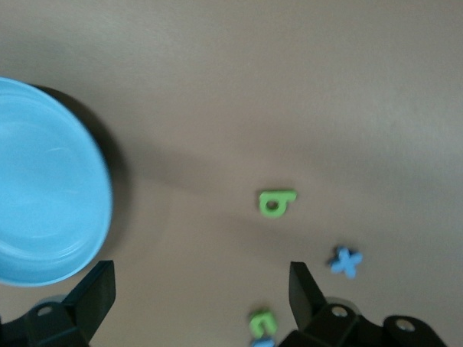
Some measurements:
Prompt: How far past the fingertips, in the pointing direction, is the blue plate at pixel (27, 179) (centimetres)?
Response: 12.6 cm

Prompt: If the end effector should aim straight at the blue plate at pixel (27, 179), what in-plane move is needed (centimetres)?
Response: Left: 17.9 cm, up: 3.9 cm

